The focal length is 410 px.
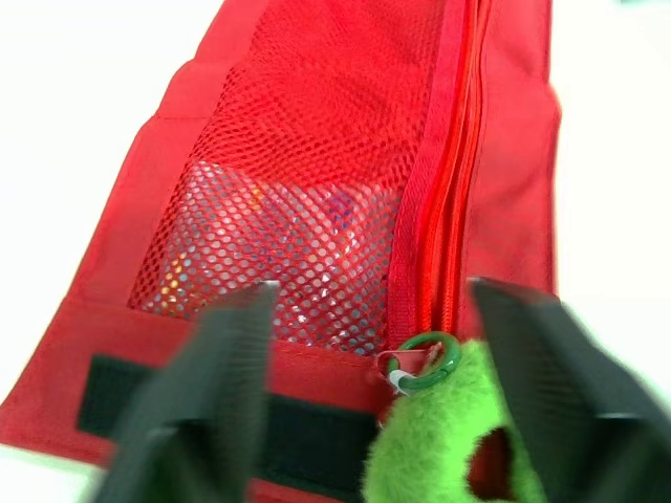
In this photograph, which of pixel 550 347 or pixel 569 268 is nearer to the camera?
pixel 550 347

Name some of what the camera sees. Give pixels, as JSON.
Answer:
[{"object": "mesh pocket", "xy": [283, 252]}, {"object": "green ring", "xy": [425, 363]}]

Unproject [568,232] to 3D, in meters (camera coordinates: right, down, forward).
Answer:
(0.096, -0.008, 0.170)

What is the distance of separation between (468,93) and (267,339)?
0.160 metres

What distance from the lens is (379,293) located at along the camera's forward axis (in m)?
0.157

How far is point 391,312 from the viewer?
0.500 ft

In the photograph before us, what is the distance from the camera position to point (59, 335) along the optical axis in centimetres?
15.5

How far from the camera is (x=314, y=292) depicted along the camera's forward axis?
160 millimetres

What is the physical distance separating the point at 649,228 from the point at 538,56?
0.102 m

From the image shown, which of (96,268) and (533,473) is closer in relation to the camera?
(533,473)

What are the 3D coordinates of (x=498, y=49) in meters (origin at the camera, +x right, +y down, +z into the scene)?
(0.082, -0.103, 0.209)

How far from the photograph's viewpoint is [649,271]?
16.2 centimetres

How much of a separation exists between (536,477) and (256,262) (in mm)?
123

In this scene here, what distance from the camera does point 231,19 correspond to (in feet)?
0.758

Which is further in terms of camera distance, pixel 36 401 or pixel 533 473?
pixel 36 401

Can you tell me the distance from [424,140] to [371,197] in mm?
35

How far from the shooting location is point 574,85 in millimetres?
209

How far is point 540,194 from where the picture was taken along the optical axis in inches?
6.86
